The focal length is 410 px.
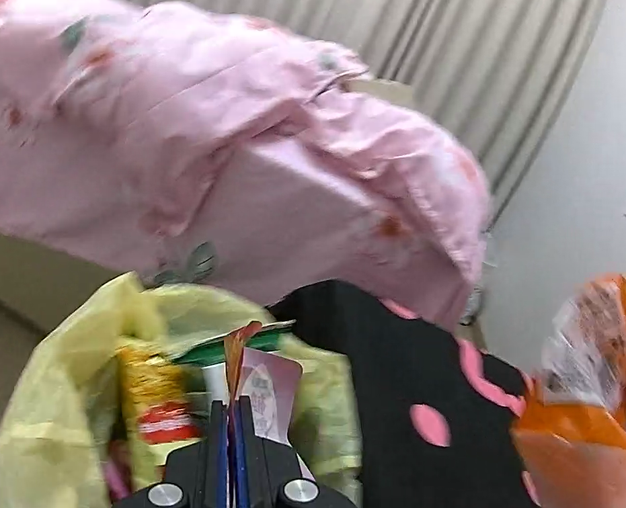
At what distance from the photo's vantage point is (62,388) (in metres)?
0.176

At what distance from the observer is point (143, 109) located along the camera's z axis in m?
0.432

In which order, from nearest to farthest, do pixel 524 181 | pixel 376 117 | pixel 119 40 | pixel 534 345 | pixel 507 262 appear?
pixel 119 40, pixel 376 117, pixel 534 345, pixel 507 262, pixel 524 181

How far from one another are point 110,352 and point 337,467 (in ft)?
0.560

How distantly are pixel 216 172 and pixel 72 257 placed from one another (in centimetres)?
31.6

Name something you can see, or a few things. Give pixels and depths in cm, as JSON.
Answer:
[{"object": "open yellow trash bag", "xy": [48, 415], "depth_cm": 15.6}, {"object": "pink quilt", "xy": [161, 119], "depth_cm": 44.3}]

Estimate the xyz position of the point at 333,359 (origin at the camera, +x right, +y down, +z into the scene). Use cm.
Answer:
(1.8, 8.3, 32.2)

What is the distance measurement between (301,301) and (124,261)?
32.8 cm

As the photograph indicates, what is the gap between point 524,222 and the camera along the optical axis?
194.6 centimetres

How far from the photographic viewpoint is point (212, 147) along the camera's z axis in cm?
48.9

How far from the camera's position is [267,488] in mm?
80

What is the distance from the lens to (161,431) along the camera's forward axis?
211 millimetres

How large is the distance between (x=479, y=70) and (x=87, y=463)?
240.1 centimetres

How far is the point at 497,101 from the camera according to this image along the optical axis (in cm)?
204.8

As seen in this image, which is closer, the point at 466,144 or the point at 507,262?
the point at 507,262

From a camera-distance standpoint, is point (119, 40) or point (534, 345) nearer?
point (119, 40)

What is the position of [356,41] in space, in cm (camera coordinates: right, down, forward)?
(28.4, -115.7, 204.7)

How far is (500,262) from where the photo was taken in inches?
78.89
